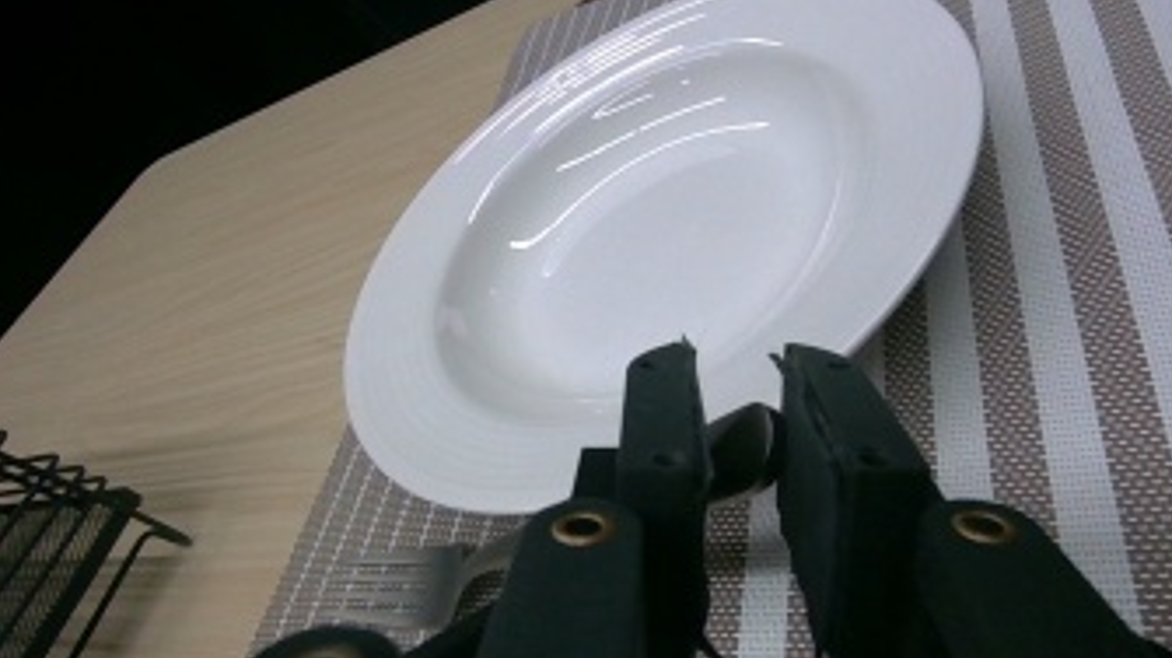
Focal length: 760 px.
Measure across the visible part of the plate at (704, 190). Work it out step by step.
Actual size ≈ 20.2 cm
Edges: (362, 437), (965, 35)
Size in the image = √((965 − 362)² + (437 − 35)²) = 725 px
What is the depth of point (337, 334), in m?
0.345
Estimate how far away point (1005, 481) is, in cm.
16.3
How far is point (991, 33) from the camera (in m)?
0.251
